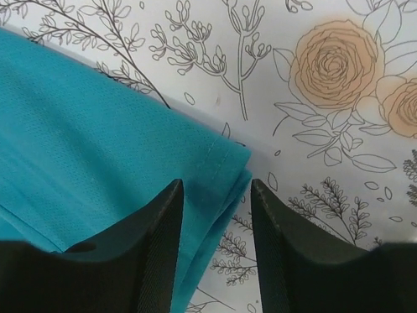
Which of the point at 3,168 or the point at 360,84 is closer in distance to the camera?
the point at 360,84

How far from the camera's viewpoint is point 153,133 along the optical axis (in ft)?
0.528

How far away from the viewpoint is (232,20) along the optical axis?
0.474ft

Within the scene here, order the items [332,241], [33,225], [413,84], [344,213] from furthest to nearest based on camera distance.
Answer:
[33,225] > [344,213] > [413,84] > [332,241]

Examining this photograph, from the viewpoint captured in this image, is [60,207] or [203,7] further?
[60,207]

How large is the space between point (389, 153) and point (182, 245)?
0.362 feet

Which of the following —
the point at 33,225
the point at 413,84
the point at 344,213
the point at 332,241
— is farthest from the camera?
the point at 33,225

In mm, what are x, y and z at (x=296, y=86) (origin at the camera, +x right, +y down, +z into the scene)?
(40, -32, 148)

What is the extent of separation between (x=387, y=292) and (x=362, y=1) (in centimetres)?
13.6

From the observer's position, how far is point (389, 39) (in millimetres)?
136

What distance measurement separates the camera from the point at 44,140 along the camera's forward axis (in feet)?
0.549

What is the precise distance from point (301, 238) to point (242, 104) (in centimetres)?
8.6

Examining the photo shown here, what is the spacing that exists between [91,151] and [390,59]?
146mm

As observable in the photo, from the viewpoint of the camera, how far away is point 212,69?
0.152 metres

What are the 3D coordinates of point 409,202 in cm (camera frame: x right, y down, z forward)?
(9.6, 2.2, 15.5)

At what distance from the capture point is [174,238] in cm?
11.9

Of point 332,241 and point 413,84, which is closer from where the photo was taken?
point 332,241

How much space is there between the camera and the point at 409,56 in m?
0.137

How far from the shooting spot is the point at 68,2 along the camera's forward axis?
15.4 cm

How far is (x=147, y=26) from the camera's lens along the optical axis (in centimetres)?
15.1

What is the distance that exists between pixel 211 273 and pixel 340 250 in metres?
0.123

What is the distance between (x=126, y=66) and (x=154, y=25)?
2.4 cm

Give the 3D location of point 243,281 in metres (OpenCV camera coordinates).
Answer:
(0.019, 0.068, 0.182)
